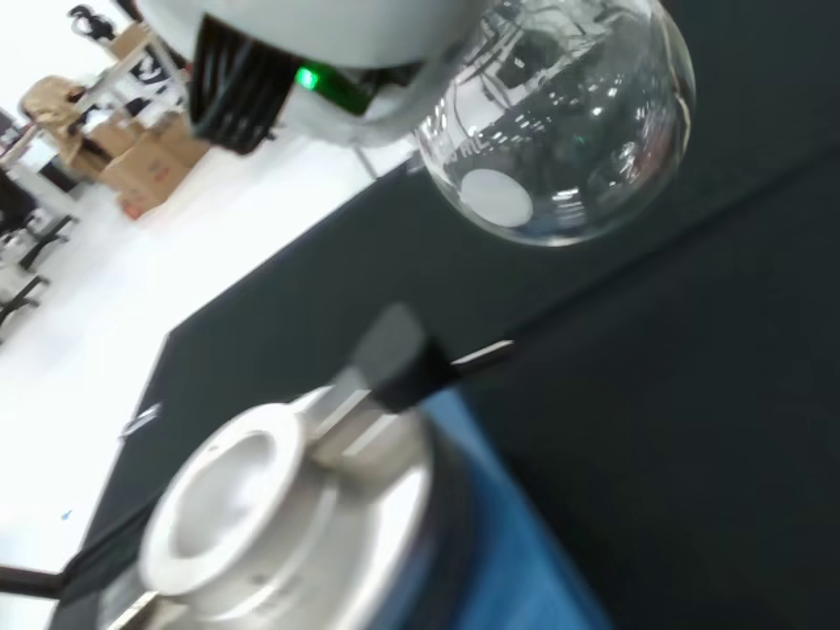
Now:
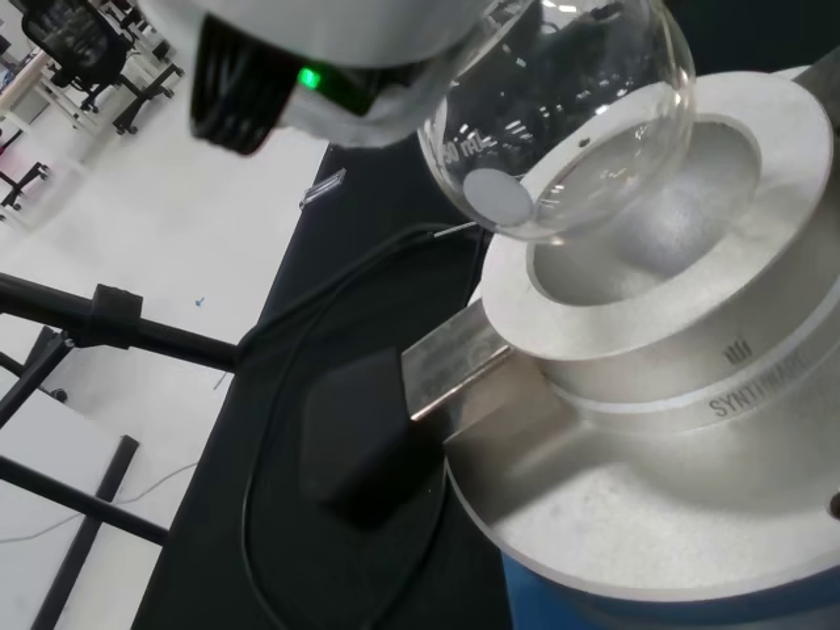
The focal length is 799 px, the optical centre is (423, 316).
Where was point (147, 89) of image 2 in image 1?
[14, 298]
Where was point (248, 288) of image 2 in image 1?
hidden
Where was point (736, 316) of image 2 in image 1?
[250, 560]
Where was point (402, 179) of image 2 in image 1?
[201, 411]
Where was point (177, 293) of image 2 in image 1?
[43, 506]
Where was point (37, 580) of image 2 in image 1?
out of view
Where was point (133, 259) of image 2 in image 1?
out of view
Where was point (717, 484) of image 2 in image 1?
out of view
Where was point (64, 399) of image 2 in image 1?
out of view
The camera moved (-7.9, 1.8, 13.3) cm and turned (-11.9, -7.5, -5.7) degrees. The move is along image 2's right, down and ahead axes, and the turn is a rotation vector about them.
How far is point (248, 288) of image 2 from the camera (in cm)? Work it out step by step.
Match in image 1: hidden, so can't triangulate
Depth by eye ≈ 238.3 cm
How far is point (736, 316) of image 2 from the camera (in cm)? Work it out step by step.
Match in image 1: (250, 560)
Lens distortion: small
Without the rotation = (250, 560) rotated by (11.9, 7.5, 5.7) degrees = (348, 372)
Shift in x = 348 - 736 = -388 px
Pixels from centre = 348 - 423 = -75 px
Depth = (focal length * move right - pixels from centre * move ahead) / shift = (799 * (-7.9) - (-75) * 13.3) / (-388) = (-6312.1 - (-997.5)) / (-388) = -5314.6 / (-388) = 13.7 cm
